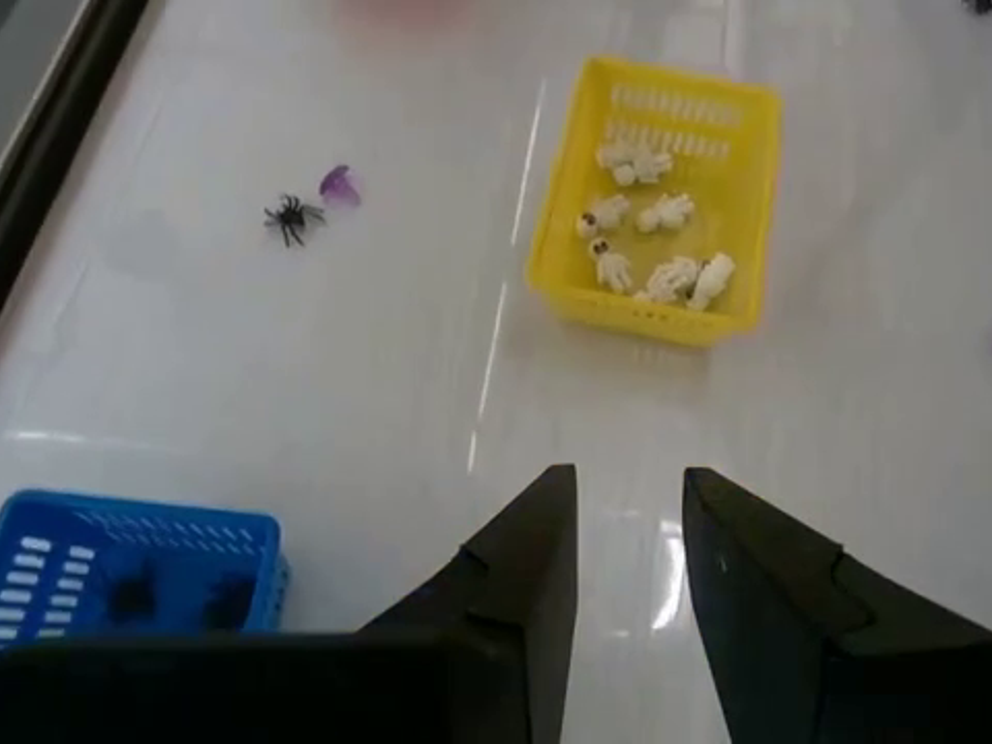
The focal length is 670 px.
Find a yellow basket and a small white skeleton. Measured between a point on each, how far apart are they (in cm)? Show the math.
Yellow basket: at (701, 116), depth ≈ 38.3 cm
Small white skeleton: at (670, 213), depth ≈ 38.5 cm
Gap in the image plane ≈ 5.8 cm
Depth gap = 38.5 - 38.3 = 0.2 cm
Distance = √(gap in the image plane² + depth gap²) = √(5.8² + 0.2²) = 5.8 cm
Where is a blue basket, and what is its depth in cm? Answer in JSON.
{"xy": [73, 548], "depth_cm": 29.5}
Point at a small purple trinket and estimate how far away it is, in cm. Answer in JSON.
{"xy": [333, 189], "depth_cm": 39.5}
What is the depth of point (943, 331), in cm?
37.9
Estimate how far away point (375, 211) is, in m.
0.391
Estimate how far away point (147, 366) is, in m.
0.350
